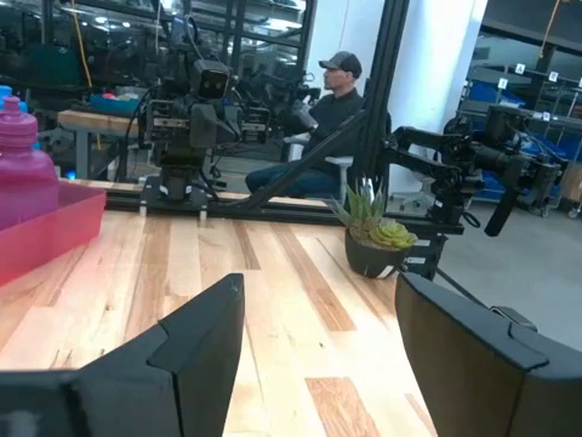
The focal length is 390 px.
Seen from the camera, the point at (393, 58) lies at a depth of 2.4 feet.
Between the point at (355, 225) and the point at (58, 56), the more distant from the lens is the point at (58, 56).
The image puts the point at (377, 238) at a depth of 1.9 feet.
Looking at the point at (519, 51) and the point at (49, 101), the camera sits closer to the point at (49, 101).
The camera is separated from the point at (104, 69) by 11.3 feet.
